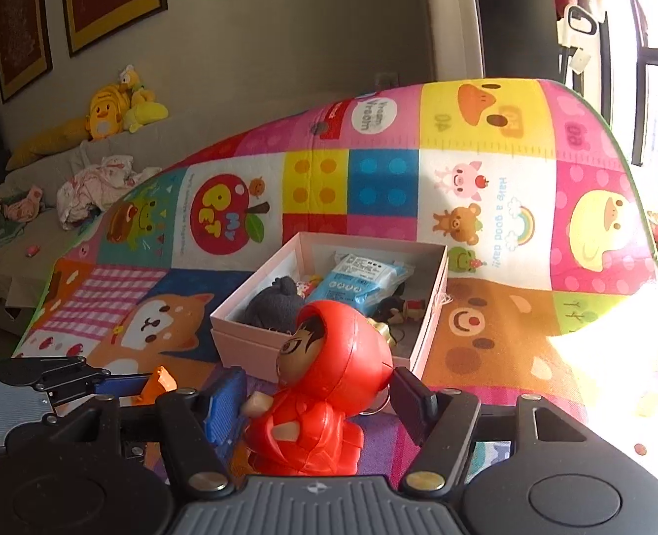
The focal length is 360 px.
From the viewpoint of this photo, the spot at (466,514) is 46 mm away.
From the viewpoint of this photo, the spot at (451,0) is 536 mm away.
From the viewpoint of this photo, the spot at (461,354) is 345 mm away.
